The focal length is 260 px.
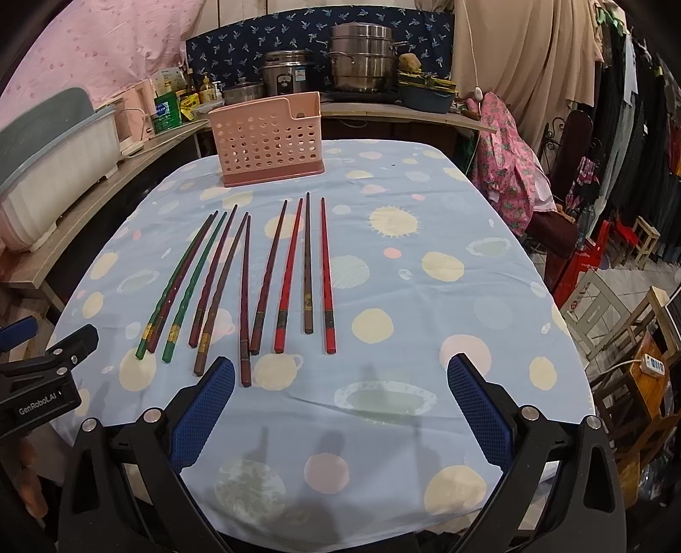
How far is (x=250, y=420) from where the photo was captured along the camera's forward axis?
16.7cm

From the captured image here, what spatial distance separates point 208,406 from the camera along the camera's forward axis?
0.274 feet

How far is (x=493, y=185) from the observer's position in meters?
0.882

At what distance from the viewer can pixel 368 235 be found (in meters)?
0.306

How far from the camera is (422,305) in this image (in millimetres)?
236

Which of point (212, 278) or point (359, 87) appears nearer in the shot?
point (212, 278)

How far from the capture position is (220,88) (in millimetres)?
1074

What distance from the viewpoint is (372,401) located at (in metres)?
0.178

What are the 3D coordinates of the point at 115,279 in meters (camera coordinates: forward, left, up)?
(0.273, 0.322, 0.009)

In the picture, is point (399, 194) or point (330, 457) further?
point (399, 194)

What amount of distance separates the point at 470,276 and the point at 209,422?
264 mm

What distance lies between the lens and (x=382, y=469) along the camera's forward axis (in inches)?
5.61

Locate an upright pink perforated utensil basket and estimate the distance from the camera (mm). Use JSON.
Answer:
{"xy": [270, 141], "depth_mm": 376}

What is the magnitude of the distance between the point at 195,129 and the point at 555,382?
3.340ft

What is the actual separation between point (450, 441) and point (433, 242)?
0.219 metres

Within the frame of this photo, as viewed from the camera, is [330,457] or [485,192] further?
[485,192]

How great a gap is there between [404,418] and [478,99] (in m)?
1.175

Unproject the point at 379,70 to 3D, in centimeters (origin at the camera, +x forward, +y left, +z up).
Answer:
(79.1, -14.7, 86.4)

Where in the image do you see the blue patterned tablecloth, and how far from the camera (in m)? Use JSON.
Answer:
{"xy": [426, 298], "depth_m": 0.241}
